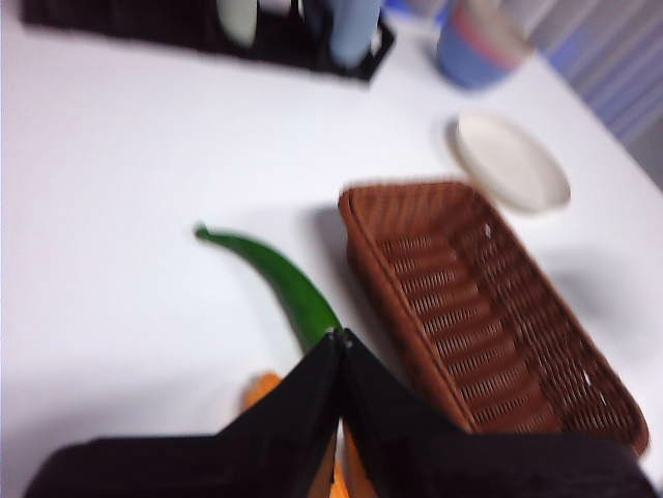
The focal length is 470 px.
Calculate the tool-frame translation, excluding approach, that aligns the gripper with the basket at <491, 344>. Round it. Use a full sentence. The gripper should go 14 centimeters to the right and 17 centimeters down.
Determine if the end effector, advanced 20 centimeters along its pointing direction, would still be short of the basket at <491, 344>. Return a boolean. True
